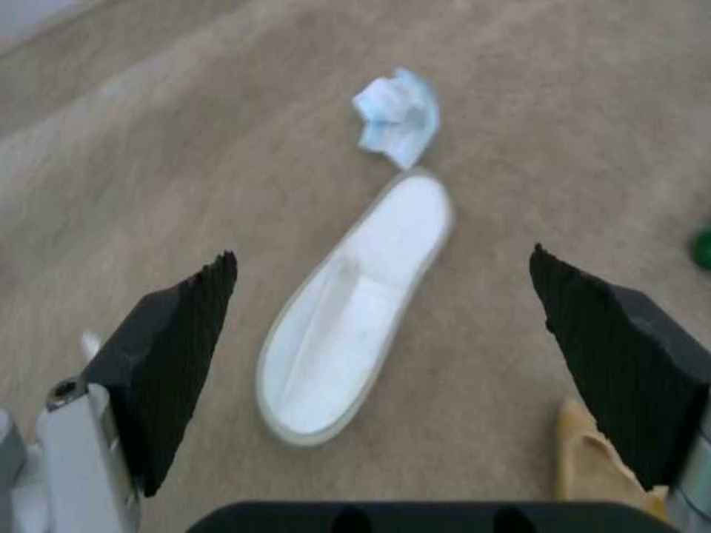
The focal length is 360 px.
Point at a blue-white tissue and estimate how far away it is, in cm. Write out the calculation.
Pixel: (398, 115)
Edge pixels: (371, 151), (419, 78)
Size in pixels = sqrt((419 - 371)^2 + (151 - 78)^2) = 87 px
True size ≈ 12.3 cm
Depth = focal length * true size / size in pixels = 360 * 12.3 / 87 = 50.9 cm
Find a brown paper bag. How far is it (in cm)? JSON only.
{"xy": [592, 460], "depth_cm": 31.5}
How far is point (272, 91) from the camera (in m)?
0.554
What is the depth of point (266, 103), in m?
0.545
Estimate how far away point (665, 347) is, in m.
0.077
